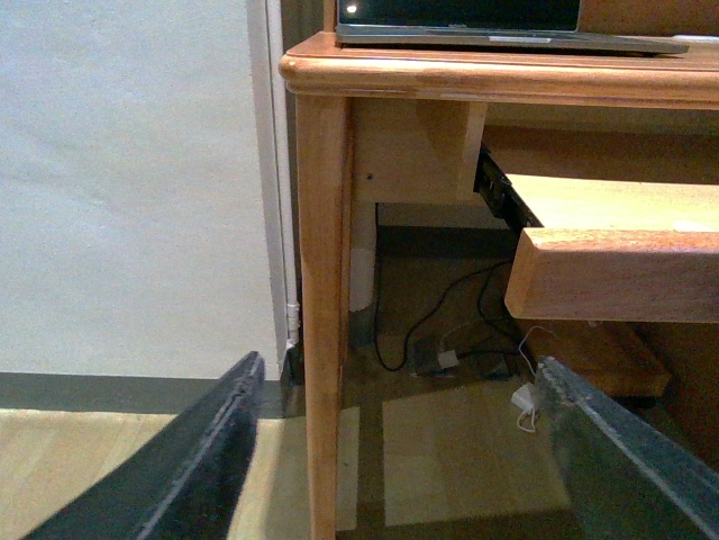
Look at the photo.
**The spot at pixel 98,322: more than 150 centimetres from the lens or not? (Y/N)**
N

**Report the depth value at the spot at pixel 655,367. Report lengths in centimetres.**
99.0 centimetres

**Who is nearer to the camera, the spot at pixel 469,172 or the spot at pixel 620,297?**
The spot at pixel 620,297

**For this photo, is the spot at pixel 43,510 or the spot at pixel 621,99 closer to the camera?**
The spot at pixel 621,99

